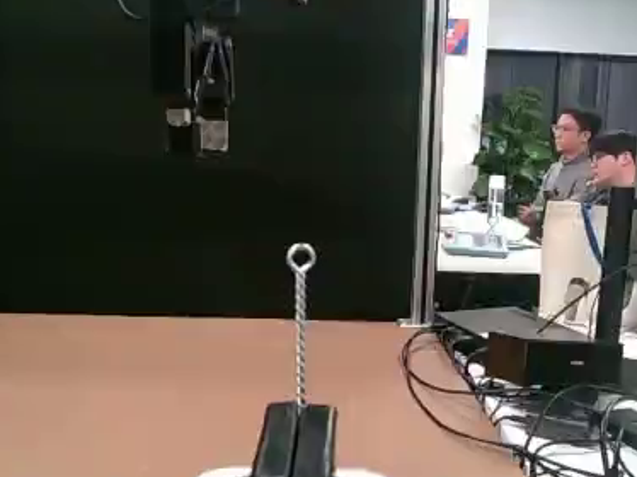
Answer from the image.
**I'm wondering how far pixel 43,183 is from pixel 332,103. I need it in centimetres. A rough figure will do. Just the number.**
60

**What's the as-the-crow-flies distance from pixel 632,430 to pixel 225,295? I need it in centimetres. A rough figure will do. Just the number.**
80

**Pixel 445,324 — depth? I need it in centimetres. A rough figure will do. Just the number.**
128

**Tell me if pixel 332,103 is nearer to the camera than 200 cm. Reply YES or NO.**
YES

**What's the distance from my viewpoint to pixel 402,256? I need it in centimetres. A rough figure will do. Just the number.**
136

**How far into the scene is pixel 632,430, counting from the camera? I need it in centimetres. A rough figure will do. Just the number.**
87

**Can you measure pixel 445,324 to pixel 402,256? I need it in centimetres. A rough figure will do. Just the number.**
17

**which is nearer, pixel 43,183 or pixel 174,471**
pixel 174,471

